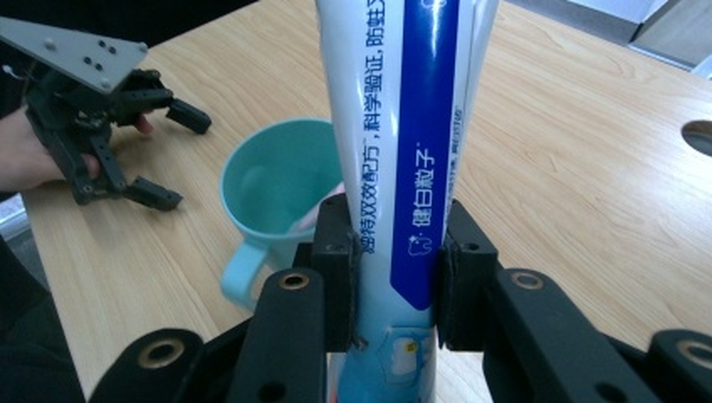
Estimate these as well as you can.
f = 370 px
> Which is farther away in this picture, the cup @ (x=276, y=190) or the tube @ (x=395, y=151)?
the cup
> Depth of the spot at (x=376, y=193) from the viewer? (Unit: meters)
approximately 0.072 meters
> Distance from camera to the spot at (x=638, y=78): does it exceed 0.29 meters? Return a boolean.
true
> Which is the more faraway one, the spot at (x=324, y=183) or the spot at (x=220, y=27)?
the spot at (x=220, y=27)
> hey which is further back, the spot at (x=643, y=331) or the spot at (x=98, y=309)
the spot at (x=98, y=309)
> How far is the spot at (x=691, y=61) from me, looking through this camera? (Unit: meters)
approximately 1.347 meters
